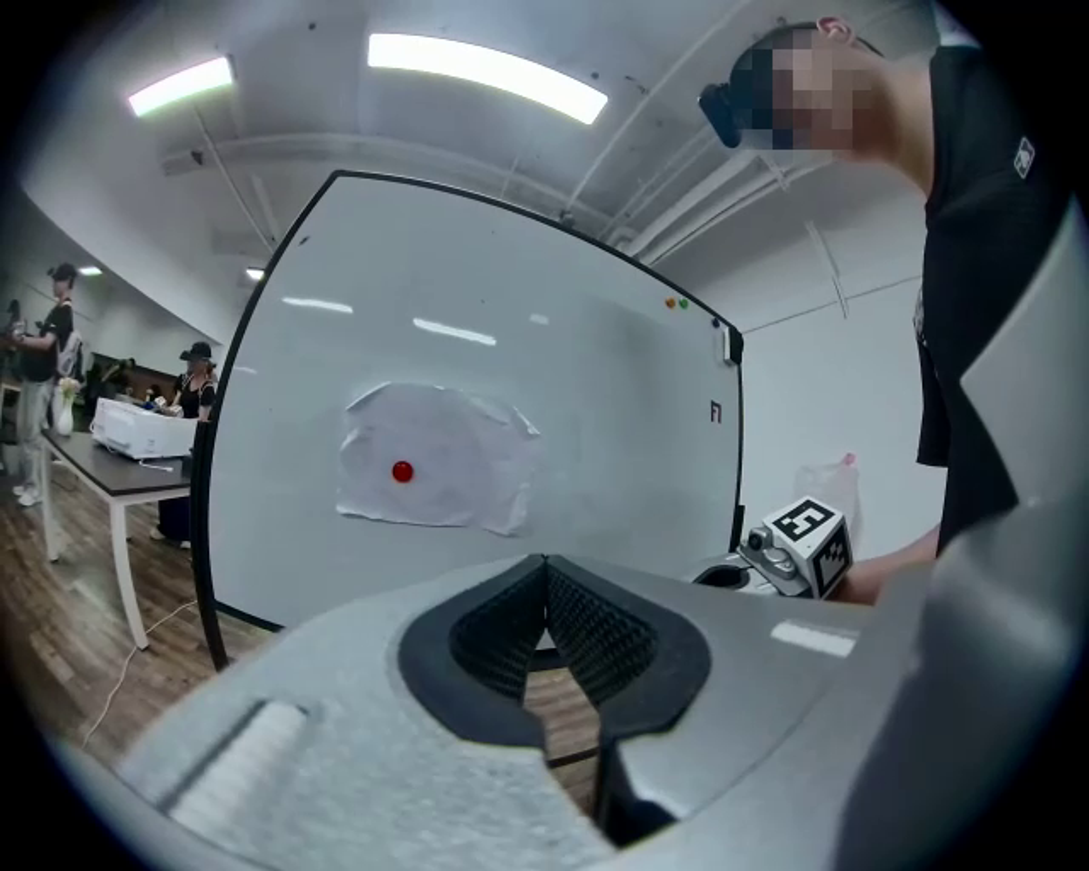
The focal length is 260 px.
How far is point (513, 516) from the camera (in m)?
0.42
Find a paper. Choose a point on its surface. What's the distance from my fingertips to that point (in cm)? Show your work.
Where the fingertips would meet: pixel (562, 551), depth ≈ 11.0 cm
Paper: pixel (433, 458), depth ≈ 38.2 cm
Ahead = object depth - fingertip depth = 38.2 - 11.0 = 27.2 cm
Right of the fingertips ≈ -18.3 cm
Down from the fingertips ≈ -1.4 cm
Distance = √(ahead² + right² + down²) = √(27.2² + (-18.3)² + (-1.4)²) = 32.8 cm
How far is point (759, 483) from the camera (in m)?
1.10
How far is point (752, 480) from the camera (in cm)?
114.1
